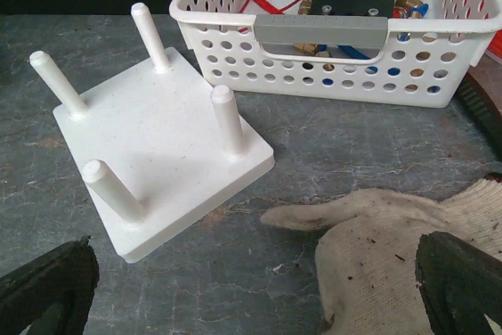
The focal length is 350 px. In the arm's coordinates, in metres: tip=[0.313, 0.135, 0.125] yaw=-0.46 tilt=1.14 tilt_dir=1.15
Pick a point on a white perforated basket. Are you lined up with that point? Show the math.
White perforated basket: at (418, 70)
Where the gripper would land if it went straight down: (271, 328)
Offset right in the image ≈ 0.108 m
Offset up in the image ≈ 0.146 m
Image right, in the arm's axes = (cos(yaw), sin(yaw)) = (cos(-0.46), sin(-0.46)) = (0.896, -0.444)
Image up, in the arm's axes = (-sin(yaw), cos(yaw)) = (0.444, 0.896)
Move = offset right · image right + offset up · image up = 0.108 · (0.896, -0.444) + 0.146 · (0.444, 0.896) = (0.162, 0.083) m
Target = tip + move = (0.313, 0.135) + (0.162, 0.083) = (0.475, 0.218) m
Length of the move = √(0.162² + 0.083²) = 0.182 m
Lined up (within 0.02 m)? 0.182 ≥ 0.02, so no
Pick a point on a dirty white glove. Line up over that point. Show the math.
Dirty white glove: at (365, 257)
Where the gripper would land if it went straight down: (271, 328)
Offset right in the image ≈ 0.047 m
Offset up in the image ≈ 0.024 m
Image right, in the arm's axes = (cos(yaw), sin(yaw)) = (cos(-0.46), sin(-0.46)) = (0.896, -0.444)
Image up, in the arm's axes = (-sin(yaw), cos(yaw)) = (0.444, 0.896)
Move = offset right · image right + offset up · image up = 0.047 · (0.896, -0.444) + 0.024 · (0.444, 0.896) = (0.053, 0.001) m
Target = tip + move = (0.313, 0.135) + (0.053, 0.001) = (0.366, 0.136) m
Length of the move = √(0.053² + 0.001²) = 0.053 m
Lined up before moving (within 0.02 m)? 0.053 ≥ 0.02, so no
